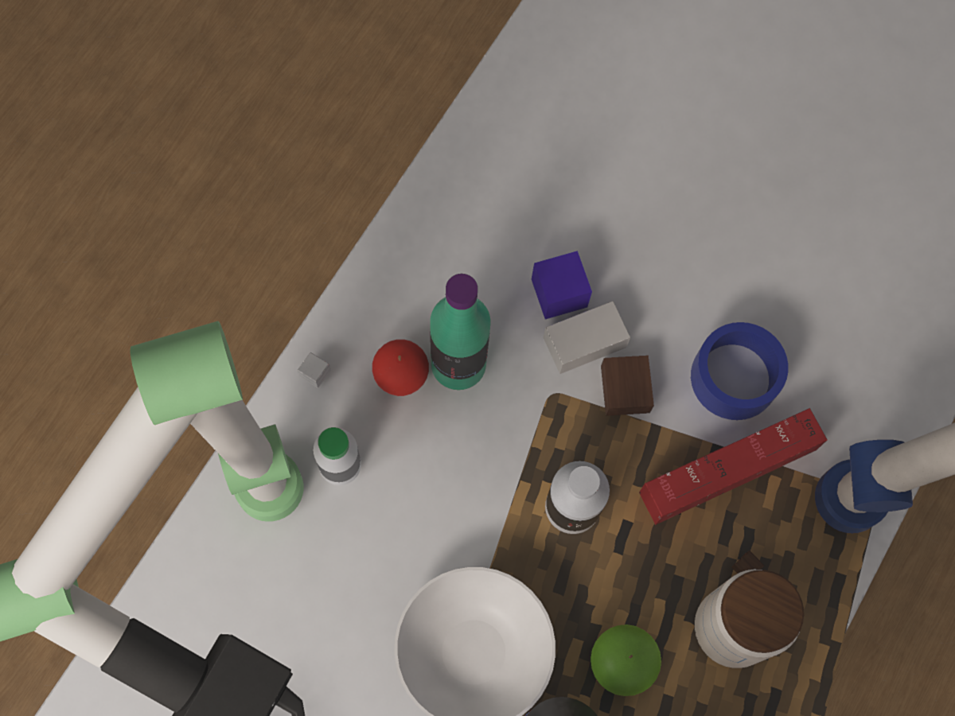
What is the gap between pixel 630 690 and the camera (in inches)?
52.61

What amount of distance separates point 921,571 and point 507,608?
112.7cm

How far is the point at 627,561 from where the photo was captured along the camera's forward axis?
1423 mm

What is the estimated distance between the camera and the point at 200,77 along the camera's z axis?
2508mm

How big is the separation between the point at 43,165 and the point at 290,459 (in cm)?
126.7

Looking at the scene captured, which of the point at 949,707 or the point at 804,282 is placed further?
the point at 949,707

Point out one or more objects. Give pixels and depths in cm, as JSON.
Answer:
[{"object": "jar", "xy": [749, 619], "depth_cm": 127.0}]

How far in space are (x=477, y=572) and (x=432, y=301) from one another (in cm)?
31.2

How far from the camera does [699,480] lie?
1.404 metres

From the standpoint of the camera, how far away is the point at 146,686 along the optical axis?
3.247 ft

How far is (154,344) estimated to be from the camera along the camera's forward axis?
2.854ft

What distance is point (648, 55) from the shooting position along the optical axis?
1605 millimetres

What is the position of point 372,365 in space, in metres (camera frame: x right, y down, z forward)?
(-0.111, 0.008, 1.448)

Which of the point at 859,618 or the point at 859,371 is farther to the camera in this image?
the point at 859,618

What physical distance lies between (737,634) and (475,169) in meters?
0.602

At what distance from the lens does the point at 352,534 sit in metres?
1.425

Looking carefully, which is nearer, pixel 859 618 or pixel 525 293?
pixel 525 293

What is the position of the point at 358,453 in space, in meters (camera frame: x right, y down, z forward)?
(-0.122, 0.097, 1.401)
